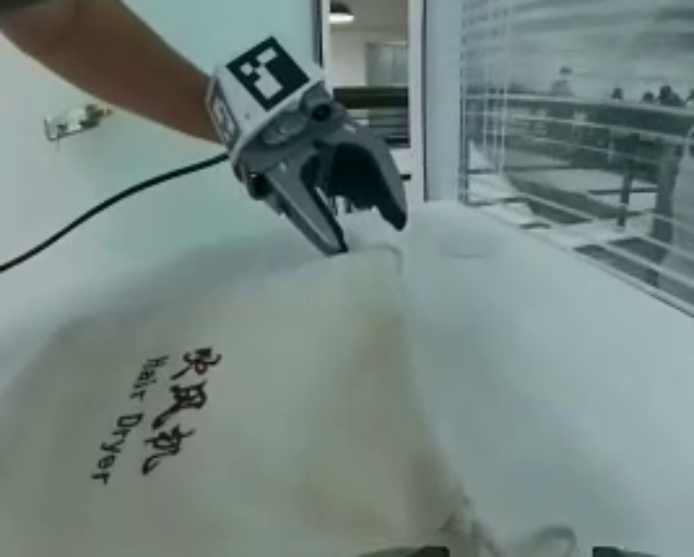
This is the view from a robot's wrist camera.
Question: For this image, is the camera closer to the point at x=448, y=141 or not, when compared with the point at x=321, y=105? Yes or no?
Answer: No

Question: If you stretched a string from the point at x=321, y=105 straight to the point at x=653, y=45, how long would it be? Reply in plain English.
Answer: Somewhere around 28.8 centimetres.

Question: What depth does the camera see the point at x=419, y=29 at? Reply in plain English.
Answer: Estimated at 59.6 centimetres.

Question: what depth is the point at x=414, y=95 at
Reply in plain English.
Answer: Around 63.5 centimetres.

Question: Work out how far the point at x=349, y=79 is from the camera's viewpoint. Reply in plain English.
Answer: Its depth is about 186.9 centimetres.

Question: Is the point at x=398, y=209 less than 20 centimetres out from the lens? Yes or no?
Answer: No

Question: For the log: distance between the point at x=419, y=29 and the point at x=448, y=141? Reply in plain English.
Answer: They're about 18.2 centimetres apart.

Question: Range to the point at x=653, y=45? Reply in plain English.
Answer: That's 25.8 centimetres.

